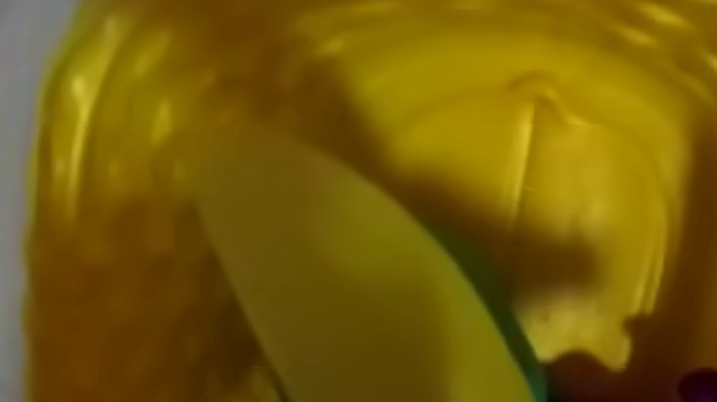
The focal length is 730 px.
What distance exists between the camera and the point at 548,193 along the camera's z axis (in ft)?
0.636

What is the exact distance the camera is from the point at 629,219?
0.650 ft

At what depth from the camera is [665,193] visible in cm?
20.2

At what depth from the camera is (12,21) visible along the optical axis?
10.49 inches

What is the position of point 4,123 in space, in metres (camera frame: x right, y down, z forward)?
(-0.146, -0.033, 0.273)

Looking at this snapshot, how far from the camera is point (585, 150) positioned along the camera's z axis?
198 millimetres

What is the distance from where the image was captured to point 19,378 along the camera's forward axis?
291 millimetres

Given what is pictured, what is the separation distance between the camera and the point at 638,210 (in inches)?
7.84

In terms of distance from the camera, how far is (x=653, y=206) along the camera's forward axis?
0.657 feet
